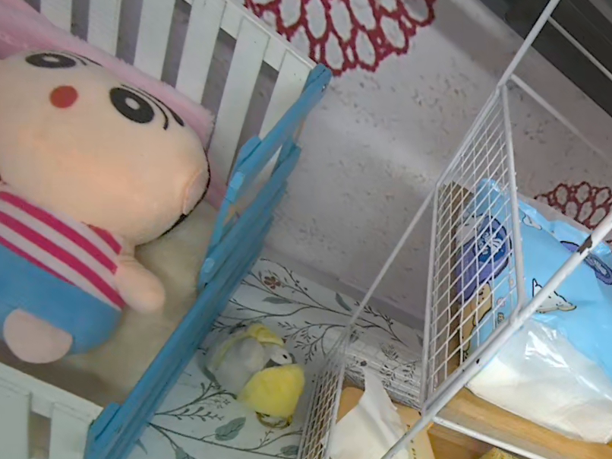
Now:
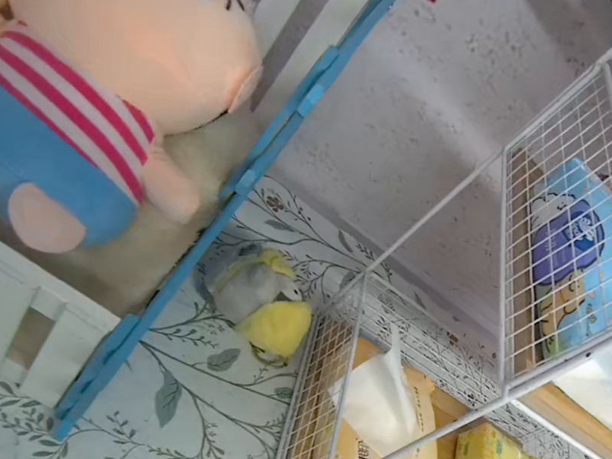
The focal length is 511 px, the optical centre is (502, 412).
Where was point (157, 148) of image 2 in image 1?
[127, 257]
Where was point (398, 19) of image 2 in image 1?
[347, 95]
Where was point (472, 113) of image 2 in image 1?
[435, 159]
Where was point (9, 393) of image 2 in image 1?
out of view
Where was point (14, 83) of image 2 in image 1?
out of view
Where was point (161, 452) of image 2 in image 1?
out of view
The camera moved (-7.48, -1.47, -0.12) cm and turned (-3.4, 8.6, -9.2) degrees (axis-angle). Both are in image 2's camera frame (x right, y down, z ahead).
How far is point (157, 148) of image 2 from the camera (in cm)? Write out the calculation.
Match in image 1: (127, 257)
Lens distortion: small, but non-square pixels can throw off triangulation
Depth ≈ 27.7 cm
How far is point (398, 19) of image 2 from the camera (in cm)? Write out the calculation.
Match in image 1: (347, 95)
Lens distortion: small, but non-square pixels can throw off triangulation
Depth ≈ 43.4 cm
